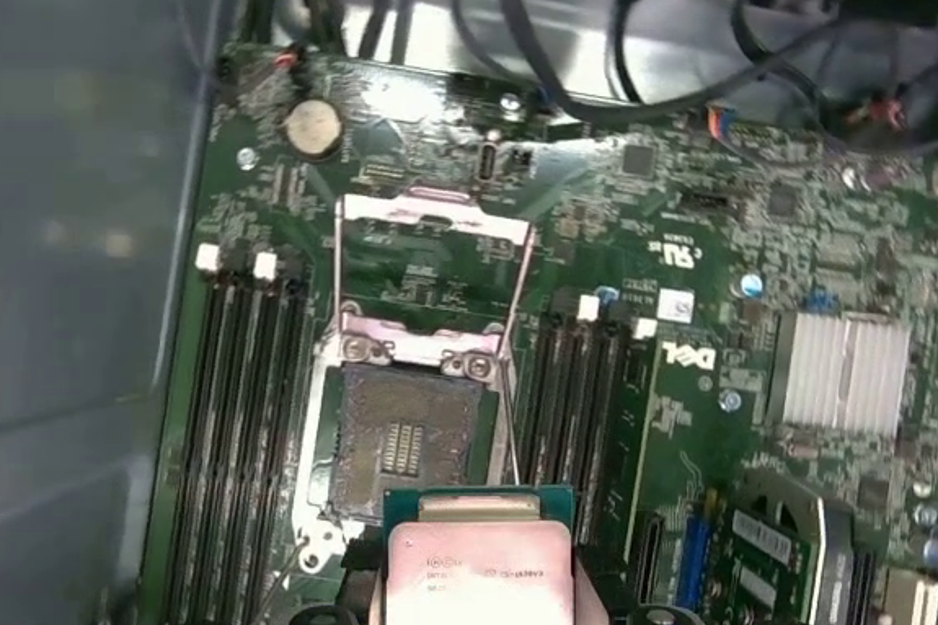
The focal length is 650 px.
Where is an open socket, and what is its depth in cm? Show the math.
Position in the image: (403, 443)
Opposite edges: (300, 450), (502, 477)
Apparent span = √((502 − 300)² + (477 − 450)²) = 204 px
Physical span ≈ 7.7 cm
Distance from the camera = focal length × physical span ÷ apparent span = 650 × 7.7 ÷ 204 = 24.5 cm
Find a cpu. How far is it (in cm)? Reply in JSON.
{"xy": [478, 601], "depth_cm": 14.3}
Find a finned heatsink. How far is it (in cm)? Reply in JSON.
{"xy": [845, 371], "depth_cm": 23.9}
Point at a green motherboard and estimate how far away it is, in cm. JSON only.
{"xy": [692, 248], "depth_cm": 24.8}
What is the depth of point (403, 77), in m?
0.246
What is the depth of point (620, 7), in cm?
25.7
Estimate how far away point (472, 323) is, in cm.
24.6
